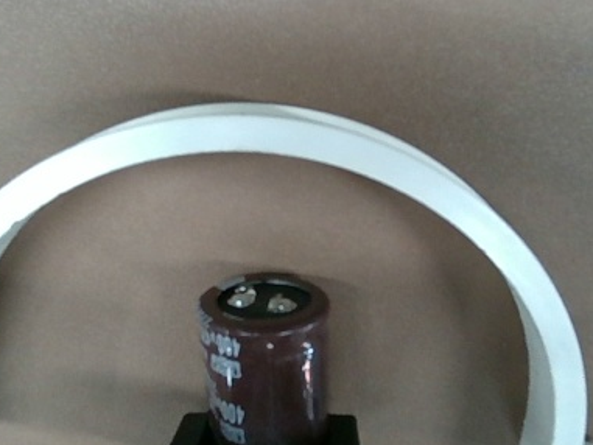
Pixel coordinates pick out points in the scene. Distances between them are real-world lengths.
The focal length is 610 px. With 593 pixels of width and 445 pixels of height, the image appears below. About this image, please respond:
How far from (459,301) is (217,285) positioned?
6.1 centimetres

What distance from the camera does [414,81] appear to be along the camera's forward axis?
136 mm

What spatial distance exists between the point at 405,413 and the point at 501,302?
0.133 ft

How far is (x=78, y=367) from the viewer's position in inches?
6.32

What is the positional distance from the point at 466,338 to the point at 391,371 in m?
0.02

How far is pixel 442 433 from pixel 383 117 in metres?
0.09

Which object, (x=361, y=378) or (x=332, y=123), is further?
(x=361, y=378)

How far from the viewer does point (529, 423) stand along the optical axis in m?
0.16

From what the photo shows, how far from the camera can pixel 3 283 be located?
0.502ft

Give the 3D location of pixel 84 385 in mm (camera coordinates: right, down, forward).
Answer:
(-57, 44, 162)

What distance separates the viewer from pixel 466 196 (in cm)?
12.1

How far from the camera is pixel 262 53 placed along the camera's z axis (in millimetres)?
134

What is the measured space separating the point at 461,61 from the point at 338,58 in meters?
0.03

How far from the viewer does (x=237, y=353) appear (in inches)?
5.06

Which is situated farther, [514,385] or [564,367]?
[514,385]

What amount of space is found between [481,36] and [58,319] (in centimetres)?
12.4

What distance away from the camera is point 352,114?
13.9 centimetres

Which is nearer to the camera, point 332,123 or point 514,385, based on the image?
point 332,123

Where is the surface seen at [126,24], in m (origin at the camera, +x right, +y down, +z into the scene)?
(-0.037, -0.043, 0.133)

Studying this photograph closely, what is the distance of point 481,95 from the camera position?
137mm

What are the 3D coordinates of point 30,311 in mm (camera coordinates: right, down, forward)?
(-69, 23, 155)
